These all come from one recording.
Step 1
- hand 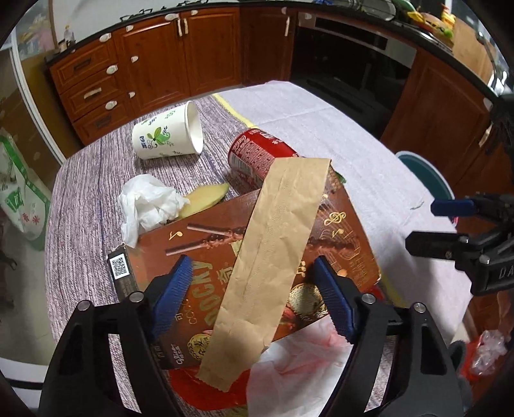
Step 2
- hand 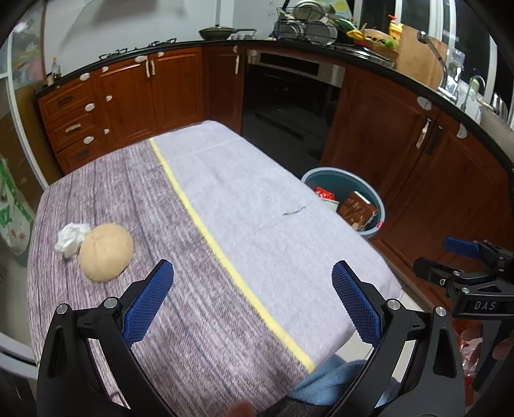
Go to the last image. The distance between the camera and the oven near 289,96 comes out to 796 mm.
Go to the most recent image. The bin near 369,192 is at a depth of 483 mm.
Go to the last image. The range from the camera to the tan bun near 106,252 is 210 mm.
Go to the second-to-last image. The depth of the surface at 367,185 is 268 mm.
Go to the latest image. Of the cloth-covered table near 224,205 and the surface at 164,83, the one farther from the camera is the surface at 164,83.
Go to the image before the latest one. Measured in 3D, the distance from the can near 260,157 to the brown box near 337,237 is 104 mm.
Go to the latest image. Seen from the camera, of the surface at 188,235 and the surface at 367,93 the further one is the surface at 367,93.
